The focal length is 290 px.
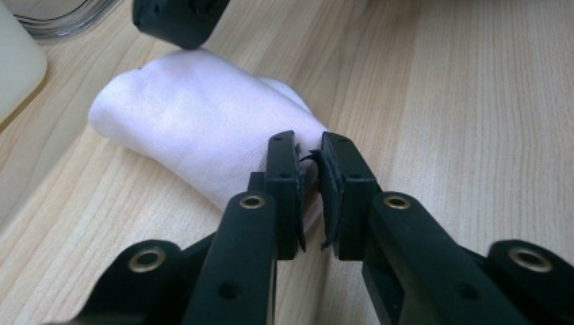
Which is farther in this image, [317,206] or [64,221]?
[64,221]

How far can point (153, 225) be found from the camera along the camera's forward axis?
117 mm

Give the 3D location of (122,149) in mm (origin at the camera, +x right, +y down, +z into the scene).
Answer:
(-77, -6, 137)

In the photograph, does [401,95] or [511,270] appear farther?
[401,95]

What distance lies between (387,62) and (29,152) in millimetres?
183

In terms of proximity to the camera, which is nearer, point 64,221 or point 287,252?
point 287,252

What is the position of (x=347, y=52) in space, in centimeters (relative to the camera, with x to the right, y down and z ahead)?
(3.2, -6.0, 15.9)

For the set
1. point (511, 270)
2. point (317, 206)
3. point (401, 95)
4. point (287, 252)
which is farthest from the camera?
point (401, 95)

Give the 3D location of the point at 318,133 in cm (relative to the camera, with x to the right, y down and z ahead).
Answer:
(1.1, -1.0, 10.1)

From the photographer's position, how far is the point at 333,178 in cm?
8.4

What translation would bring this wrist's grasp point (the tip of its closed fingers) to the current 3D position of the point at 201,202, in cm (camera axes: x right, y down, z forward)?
(-4.5, 1.4, 0.9)

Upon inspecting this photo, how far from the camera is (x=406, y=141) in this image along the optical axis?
0.420ft

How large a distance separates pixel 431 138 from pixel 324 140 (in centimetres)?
6.0

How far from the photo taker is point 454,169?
0.392 feet

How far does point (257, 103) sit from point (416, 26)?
119 mm

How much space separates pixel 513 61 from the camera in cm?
14.7

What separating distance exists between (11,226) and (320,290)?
0.128 meters

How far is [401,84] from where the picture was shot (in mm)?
144

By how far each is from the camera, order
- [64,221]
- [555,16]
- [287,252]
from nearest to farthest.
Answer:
[287,252], [64,221], [555,16]

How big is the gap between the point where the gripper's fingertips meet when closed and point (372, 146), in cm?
3.3

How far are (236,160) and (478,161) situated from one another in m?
0.099

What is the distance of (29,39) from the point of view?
0.154 meters

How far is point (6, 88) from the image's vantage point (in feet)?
0.472

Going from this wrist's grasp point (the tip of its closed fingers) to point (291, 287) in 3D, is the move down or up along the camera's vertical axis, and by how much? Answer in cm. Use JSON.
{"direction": "down", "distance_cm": 4.1}

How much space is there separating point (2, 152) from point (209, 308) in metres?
0.160

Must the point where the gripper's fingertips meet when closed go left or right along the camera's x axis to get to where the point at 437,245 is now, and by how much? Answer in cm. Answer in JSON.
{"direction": "right", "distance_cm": 2.0}

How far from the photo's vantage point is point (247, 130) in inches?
3.83
